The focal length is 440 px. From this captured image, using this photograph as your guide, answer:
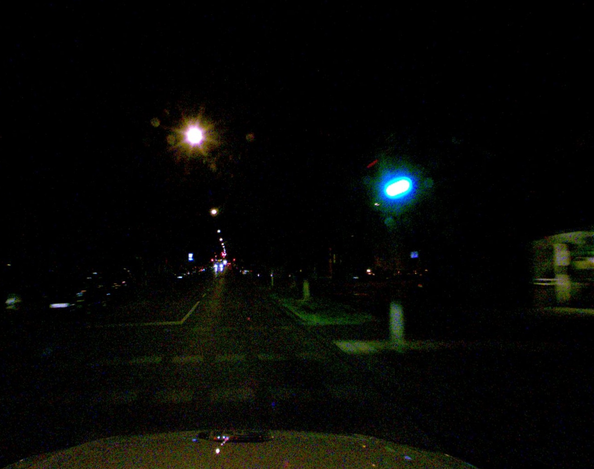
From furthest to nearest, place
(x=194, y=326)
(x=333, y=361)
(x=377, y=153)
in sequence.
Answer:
(x=194, y=326) > (x=377, y=153) > (x=333, y=361)

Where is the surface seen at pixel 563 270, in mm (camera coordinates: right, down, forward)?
(8225, 1137, 15216)

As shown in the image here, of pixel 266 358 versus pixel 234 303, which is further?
pixel 234 303

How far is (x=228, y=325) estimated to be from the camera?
36.0 ft

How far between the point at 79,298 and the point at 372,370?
35.6 ft

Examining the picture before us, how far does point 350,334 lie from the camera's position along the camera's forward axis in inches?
366

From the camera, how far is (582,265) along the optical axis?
16.4 metres

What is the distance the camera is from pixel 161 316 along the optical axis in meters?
13.3

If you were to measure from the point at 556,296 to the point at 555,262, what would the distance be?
3.38ft

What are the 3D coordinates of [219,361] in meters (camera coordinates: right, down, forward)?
(-1.23, 2.02, 6.90)

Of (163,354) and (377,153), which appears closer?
(163,354)

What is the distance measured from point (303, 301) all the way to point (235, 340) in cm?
807

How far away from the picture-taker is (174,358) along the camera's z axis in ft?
23.0

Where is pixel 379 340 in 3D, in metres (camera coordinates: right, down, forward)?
(1.53, 1.98, 8.56)

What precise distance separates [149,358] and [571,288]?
14.5m

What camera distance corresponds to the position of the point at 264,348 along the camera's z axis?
7.96 metres

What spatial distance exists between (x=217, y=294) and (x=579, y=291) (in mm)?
16108

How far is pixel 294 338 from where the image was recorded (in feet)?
30.0

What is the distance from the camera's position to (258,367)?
6.43 meters

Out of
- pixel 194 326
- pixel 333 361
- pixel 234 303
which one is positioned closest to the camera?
pixel 333 361

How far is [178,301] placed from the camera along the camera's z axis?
19135 mm

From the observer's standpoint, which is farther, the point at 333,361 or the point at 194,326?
the point at 194,326

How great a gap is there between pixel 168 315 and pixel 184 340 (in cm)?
512
